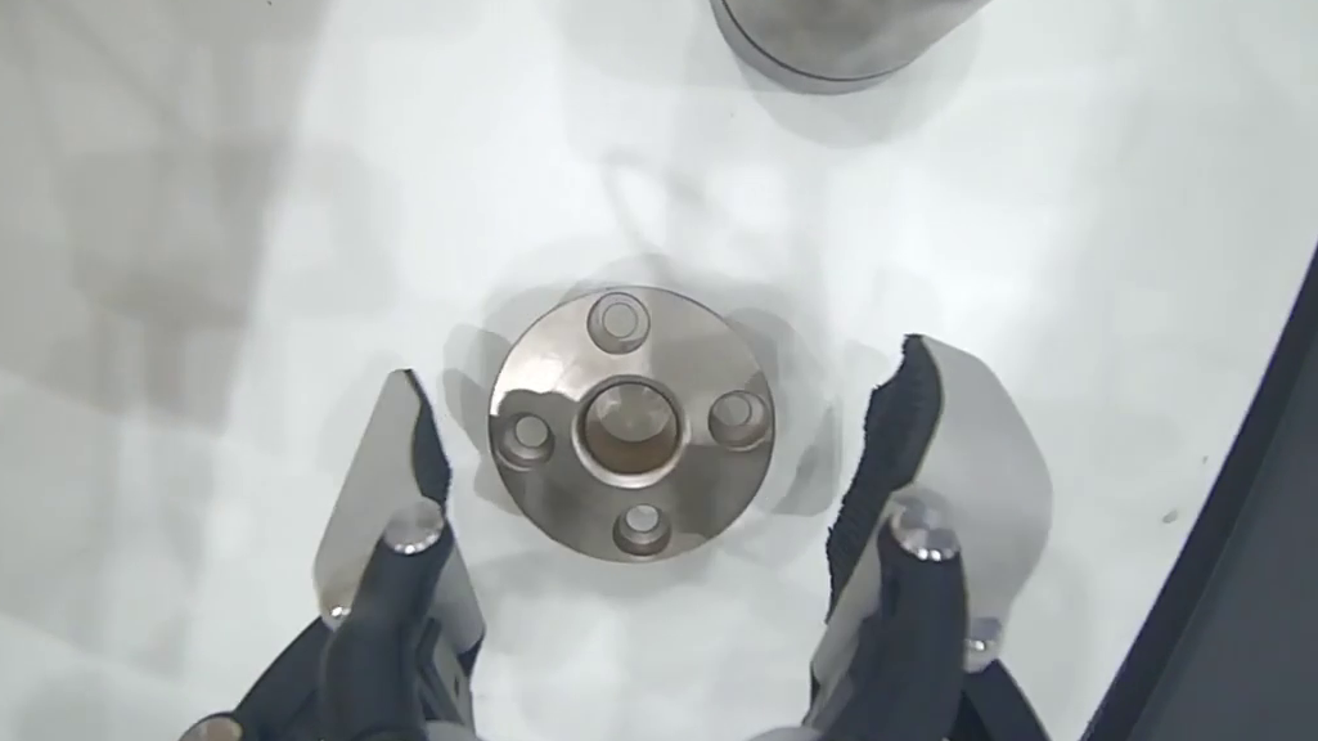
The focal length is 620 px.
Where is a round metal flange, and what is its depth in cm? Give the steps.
Pixel: (630, 405)
Opposite edges: (511, 493), (752, 355)
Apparent span = √((752 − 511)² + (493 − 355)²) = 278 px
True span ≈ 5.3 cm
Distance from the camera = focal length × true span ÷ apparent span = 620 × 5.3 ÷ 278 = 11.8 cm
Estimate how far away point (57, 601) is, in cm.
15.5
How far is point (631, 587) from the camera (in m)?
0.149
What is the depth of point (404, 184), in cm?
13.3
